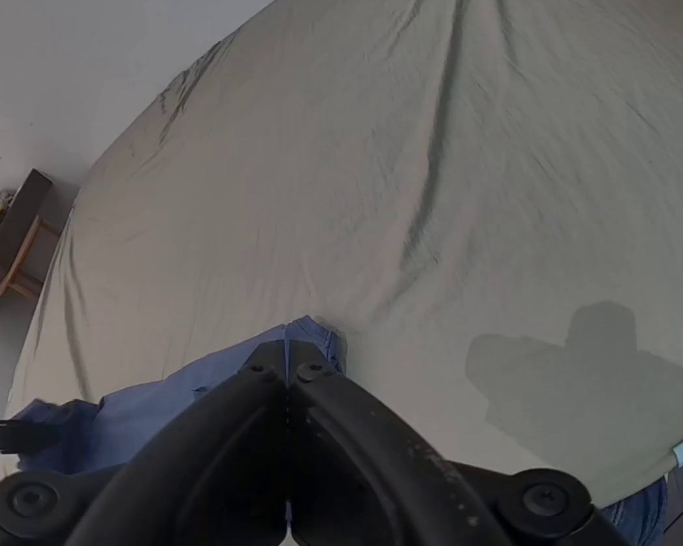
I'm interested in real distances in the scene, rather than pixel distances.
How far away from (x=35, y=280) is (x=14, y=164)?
2.105 feet

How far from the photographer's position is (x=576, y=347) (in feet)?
0.825

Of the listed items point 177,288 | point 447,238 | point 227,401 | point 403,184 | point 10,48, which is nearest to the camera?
point 227,401

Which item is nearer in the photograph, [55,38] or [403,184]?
[403,184]

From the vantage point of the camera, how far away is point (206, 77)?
102.8 cm

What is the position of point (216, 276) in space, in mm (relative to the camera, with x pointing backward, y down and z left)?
(-530, 10, 183)

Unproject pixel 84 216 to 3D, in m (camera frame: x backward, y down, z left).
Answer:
(-1.146, -0.165, 0.950)

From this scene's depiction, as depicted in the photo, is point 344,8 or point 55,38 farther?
point 55,38

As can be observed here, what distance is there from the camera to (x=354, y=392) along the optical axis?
0.086 metres

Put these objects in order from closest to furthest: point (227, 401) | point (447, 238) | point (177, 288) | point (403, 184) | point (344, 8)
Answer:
point (227, 401) < point (447, 238) < point (403, 184) < point (177, 288) < point (344, 8)

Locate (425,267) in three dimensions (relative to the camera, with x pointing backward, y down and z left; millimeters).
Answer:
(-355, -4, -81)

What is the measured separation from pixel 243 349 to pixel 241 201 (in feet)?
0.878

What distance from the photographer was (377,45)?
21.90 inches

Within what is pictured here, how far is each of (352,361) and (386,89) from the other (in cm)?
37.9

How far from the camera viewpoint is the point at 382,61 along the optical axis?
0.529m

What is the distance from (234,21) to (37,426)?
137.9 cm

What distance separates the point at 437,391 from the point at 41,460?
55.2 cm

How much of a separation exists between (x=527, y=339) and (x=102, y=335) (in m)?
0.732

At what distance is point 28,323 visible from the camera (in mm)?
1925

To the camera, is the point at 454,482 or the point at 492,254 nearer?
the point at 454,482

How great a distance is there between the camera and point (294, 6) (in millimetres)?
901

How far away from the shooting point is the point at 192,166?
2.476 feet

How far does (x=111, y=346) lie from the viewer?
0.619m
